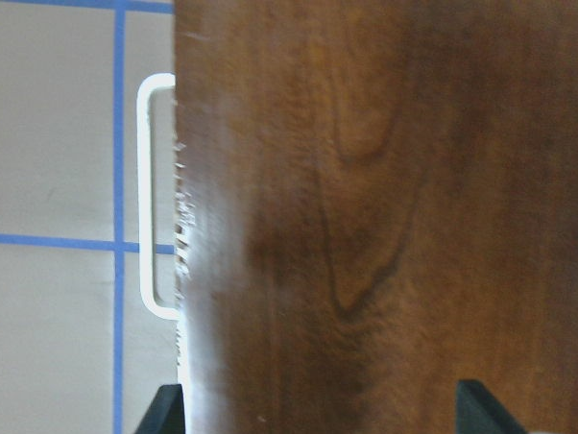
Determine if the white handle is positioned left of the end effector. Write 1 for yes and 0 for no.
1
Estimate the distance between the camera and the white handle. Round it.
48 cm
